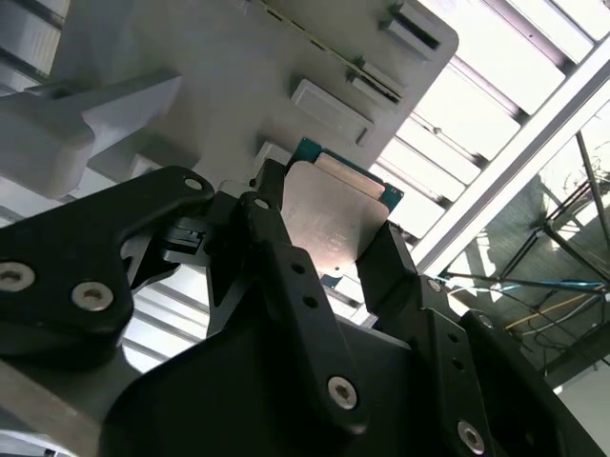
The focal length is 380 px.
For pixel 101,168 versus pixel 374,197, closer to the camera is pixel 374,197.
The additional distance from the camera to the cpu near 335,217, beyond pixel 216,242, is 3.7 cm.
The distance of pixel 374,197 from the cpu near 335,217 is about 1.6 cm.
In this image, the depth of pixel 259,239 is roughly 9.3 cm.
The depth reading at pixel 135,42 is 23.6 cm.
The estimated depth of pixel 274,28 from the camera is 23.1 cm.
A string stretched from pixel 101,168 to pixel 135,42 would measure 9.4 cm.
